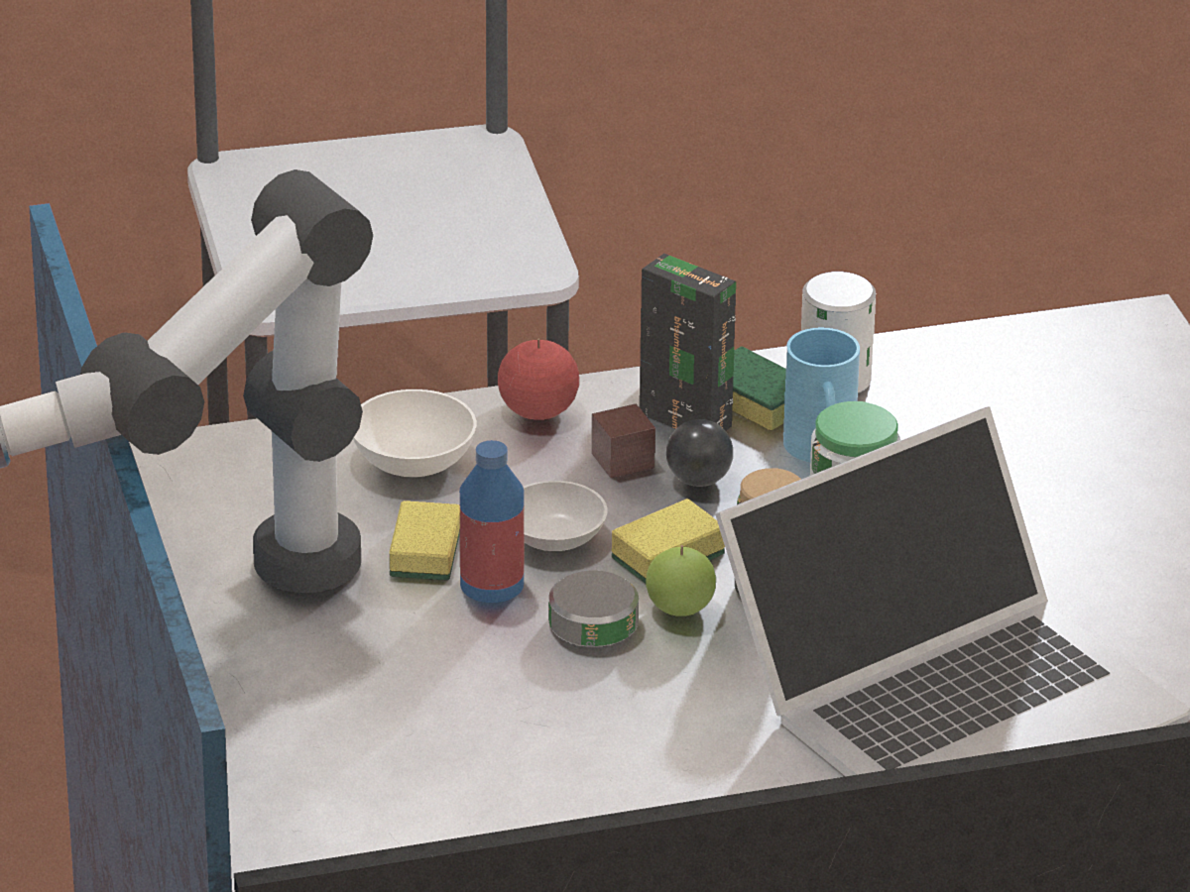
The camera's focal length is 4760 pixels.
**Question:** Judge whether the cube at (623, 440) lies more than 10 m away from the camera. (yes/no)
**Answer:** No

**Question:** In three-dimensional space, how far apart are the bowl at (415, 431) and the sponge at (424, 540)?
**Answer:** ~0.22 m

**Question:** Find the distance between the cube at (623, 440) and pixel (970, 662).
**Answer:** ~0.46 m

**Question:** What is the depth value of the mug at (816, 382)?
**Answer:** ~4.69 m

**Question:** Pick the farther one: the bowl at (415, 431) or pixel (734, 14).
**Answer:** Pixel (734, 14)

